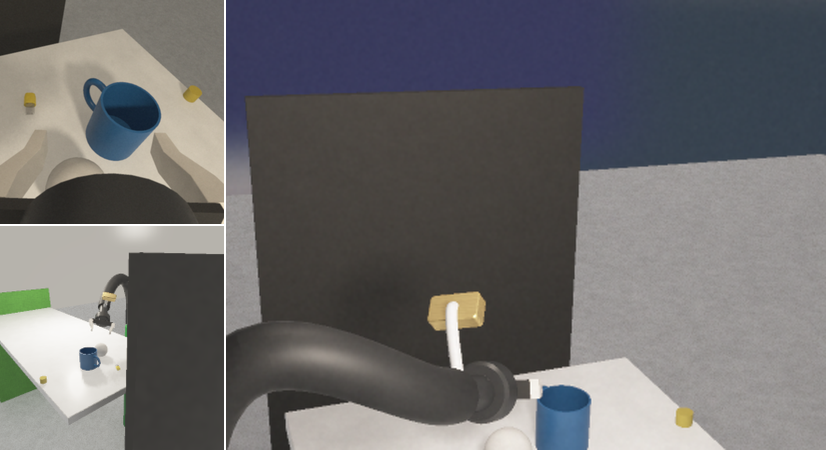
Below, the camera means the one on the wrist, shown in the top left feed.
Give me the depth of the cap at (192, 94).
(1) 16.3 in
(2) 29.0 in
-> 1
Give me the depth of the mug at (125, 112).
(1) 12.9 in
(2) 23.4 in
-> 1
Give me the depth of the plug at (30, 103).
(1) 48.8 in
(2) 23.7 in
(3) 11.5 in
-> 3
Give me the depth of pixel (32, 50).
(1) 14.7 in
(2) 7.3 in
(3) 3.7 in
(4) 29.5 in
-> 1
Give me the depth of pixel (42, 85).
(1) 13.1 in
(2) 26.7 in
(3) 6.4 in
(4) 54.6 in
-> 1
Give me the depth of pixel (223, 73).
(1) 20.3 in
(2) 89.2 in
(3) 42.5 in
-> 2
